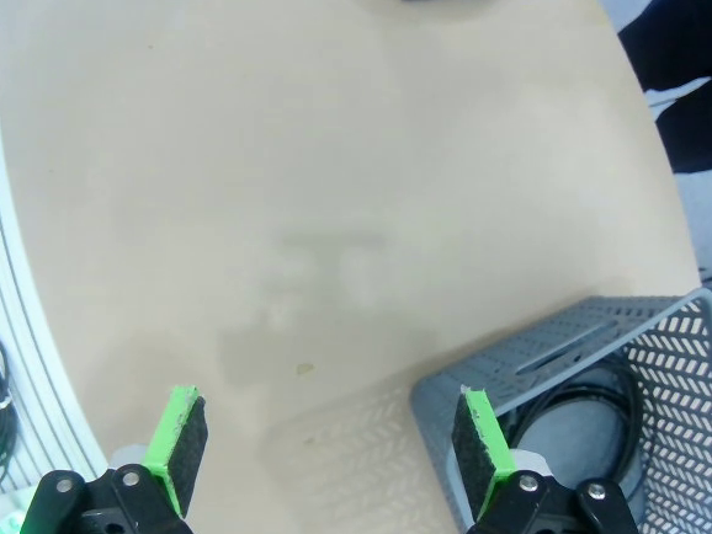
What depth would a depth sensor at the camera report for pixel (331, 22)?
0.333 m

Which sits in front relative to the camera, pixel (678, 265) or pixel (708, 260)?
pixel (678, 265)

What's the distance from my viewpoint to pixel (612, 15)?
1.216 m

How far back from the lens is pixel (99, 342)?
0.311 m

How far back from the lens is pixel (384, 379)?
0.338 m

